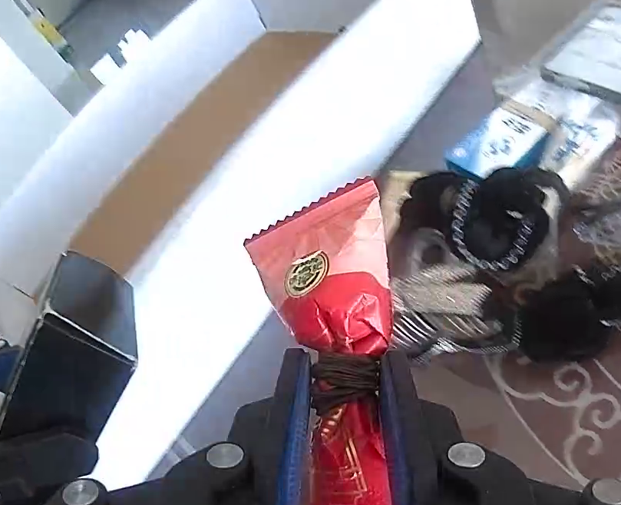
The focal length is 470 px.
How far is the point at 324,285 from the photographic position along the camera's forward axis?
12.5 cm

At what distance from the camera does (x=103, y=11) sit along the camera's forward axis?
379.8 cm

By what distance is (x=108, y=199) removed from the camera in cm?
52.2

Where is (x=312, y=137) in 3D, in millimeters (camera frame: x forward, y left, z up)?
(304, -1, 75)

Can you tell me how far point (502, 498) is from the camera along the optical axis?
0.064 meters

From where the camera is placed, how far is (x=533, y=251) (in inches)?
8.42

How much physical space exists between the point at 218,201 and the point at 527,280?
0.176 meters

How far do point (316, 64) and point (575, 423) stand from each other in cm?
25.4

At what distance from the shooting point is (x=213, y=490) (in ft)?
0.236

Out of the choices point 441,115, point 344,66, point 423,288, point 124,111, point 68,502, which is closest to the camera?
point 68,502

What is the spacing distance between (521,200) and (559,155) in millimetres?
67

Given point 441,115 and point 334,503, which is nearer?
point 334,503

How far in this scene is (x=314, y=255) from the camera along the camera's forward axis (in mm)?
133

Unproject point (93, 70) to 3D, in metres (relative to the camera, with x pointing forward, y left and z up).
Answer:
(2.765, 1.467, 1.199)

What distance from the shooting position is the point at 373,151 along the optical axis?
35.0 centimetres

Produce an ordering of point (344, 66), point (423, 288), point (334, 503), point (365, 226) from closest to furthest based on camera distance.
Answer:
point (334, 503), point (365, 226), point (423, 288), point (344, 66)

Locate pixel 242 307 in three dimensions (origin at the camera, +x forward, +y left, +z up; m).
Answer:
(0.316, 0.046, -0.037)

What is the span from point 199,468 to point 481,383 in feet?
0.635

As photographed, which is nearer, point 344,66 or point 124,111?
point 344,66

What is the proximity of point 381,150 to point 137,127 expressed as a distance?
1.060 feet

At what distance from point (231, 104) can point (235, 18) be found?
0.143m

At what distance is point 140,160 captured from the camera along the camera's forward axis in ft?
1.762

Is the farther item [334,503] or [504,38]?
[504,38]
